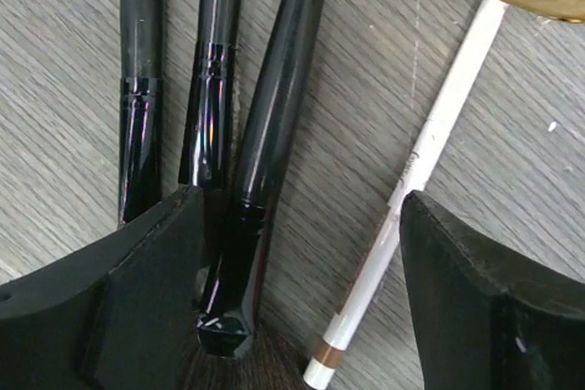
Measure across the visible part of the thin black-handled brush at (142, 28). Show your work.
Actual span ≈ 1.2 cm
Endpoints: (120, 28), (163, 29)
Apparent span = √((163 − 120)² + (29 − 28)²) = 43 px
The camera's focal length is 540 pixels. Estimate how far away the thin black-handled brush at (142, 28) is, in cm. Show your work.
Distance from the camera = focal length × actual span / apparent span = 540 × 1.2 / 43 = 15.1 cm
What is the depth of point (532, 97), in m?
0.165
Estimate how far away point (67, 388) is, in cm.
6.5
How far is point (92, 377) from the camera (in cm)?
7.2
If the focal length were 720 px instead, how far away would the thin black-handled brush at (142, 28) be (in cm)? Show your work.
Distance from the camera = focal length × actual span / apparent span = 720 × 1.2 / 43 = 20.1 cm
